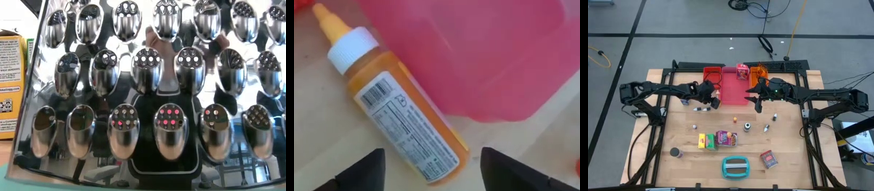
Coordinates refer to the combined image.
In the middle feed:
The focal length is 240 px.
Measure longest side of the orange squeeze bottle at (x=393, y=112).
Answer: approx. 13 centimetres
How wide is the orange squeeze bottle at (x=393, y=112) where the fingers would close on it?
Answer: approx. 3 centimetres
Give the depth of the orange squeeze bottle at (x=393, y=112) relative to the camera.
Answer: approx. 12 centimetres
